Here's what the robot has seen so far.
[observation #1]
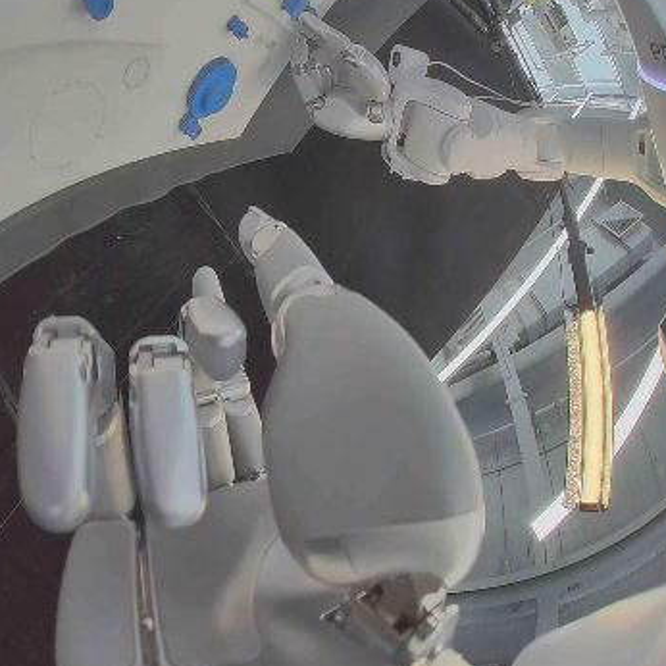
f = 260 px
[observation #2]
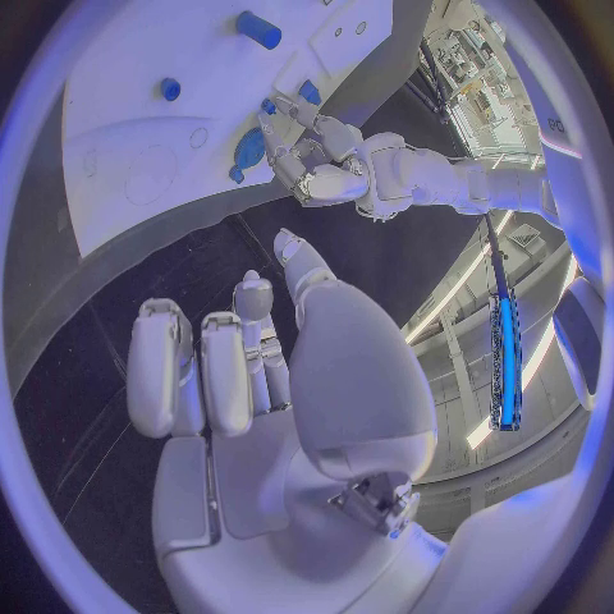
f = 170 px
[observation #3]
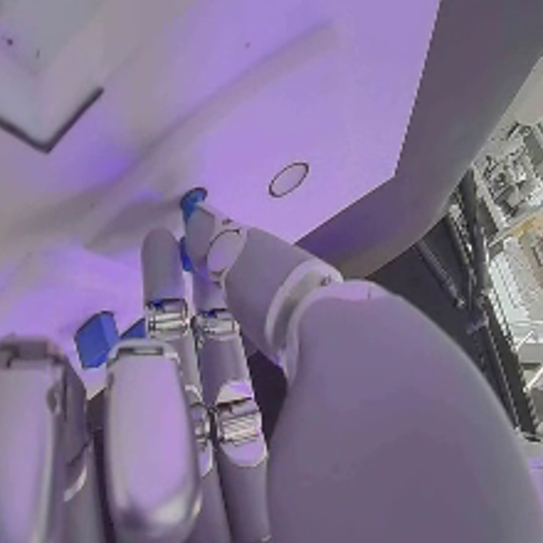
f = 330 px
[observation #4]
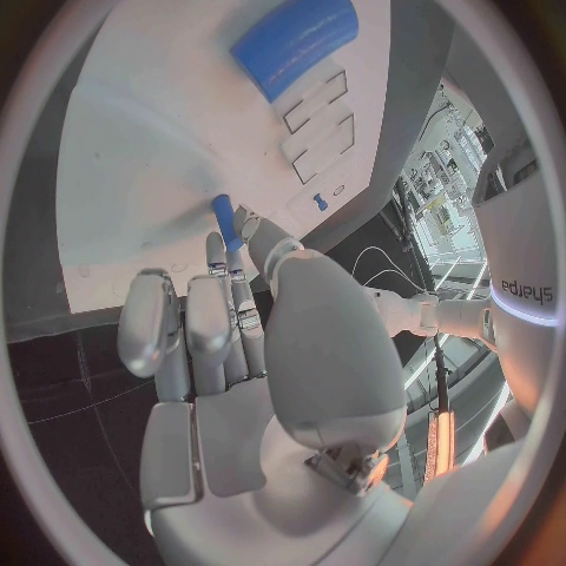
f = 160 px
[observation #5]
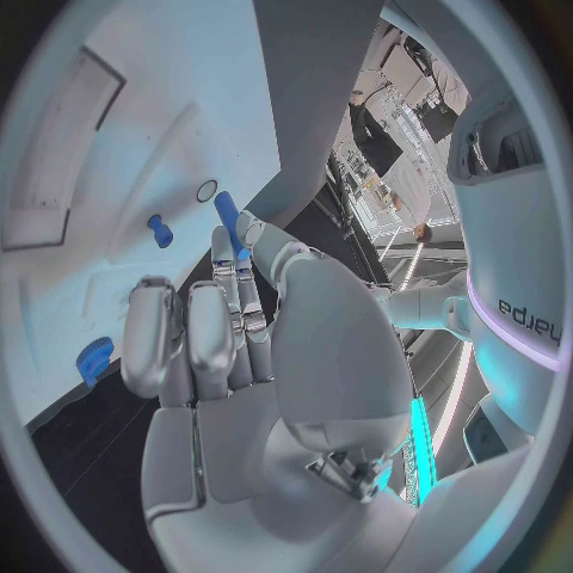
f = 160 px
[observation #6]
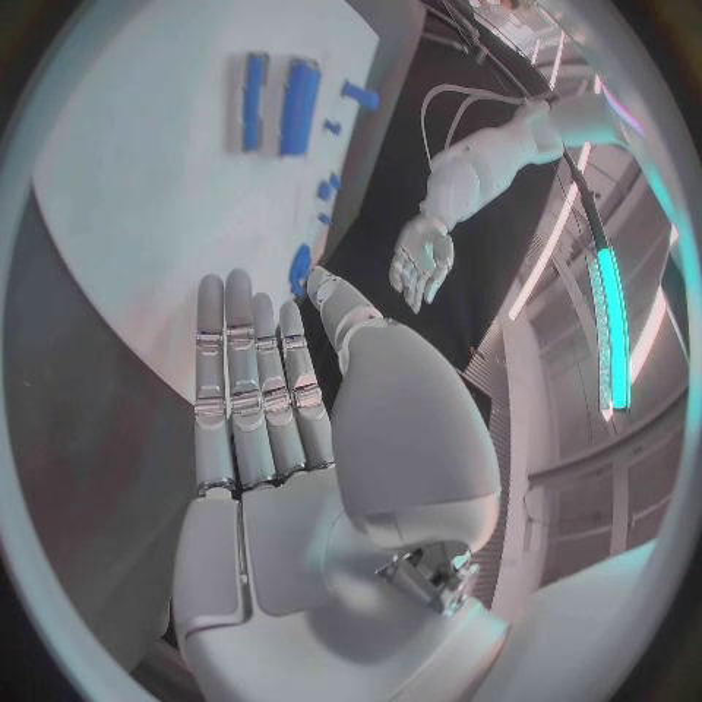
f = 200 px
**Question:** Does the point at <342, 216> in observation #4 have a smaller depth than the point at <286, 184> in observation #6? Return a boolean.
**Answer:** False

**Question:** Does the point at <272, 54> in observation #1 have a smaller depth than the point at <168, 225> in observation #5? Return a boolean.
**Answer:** False

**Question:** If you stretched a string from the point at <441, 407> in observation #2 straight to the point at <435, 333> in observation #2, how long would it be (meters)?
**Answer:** 1.028 m.

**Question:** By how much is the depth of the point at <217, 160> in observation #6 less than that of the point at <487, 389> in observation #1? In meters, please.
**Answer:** 2.799 m.

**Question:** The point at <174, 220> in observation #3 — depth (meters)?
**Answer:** 0.146 m.

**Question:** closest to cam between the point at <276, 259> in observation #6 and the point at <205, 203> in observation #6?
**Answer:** The point at <205, 203> in observation #6.

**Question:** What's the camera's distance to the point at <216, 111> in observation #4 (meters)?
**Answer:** 0.074 m.

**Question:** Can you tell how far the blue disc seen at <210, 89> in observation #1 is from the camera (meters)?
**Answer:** 0.191 m.

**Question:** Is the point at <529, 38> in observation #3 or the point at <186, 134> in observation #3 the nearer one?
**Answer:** The point at <186, 134> in observation #3.

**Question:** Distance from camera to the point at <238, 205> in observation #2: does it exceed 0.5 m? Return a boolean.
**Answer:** False

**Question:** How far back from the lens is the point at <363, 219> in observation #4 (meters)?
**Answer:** 0.560 m.

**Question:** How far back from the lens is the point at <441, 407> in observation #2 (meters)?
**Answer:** 2.123 m.

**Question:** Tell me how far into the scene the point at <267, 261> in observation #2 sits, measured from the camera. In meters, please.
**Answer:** 1.002 m.

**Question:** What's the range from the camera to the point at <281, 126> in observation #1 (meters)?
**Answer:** 0.457 m.

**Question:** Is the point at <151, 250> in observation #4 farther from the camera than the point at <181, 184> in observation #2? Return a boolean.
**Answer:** False

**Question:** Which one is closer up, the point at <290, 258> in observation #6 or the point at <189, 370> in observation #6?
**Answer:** The point at <189, 370> in observation #6.

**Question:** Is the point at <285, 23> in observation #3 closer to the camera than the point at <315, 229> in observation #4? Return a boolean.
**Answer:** True

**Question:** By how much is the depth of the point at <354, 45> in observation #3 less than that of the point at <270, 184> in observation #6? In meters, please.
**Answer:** 0.027 m.

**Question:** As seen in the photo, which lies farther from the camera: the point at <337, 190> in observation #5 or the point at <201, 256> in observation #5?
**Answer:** The point at <337, 190> in observation #5.

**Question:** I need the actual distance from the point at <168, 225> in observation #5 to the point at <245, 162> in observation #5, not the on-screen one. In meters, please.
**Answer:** 0.092 m.

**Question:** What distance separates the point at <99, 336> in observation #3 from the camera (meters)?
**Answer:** 0.160 m.

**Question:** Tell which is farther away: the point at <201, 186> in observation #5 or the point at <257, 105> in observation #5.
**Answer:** The point at <201, 186> in observation #5.

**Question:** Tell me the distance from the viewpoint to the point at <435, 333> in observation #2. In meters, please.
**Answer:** 2.422 m.

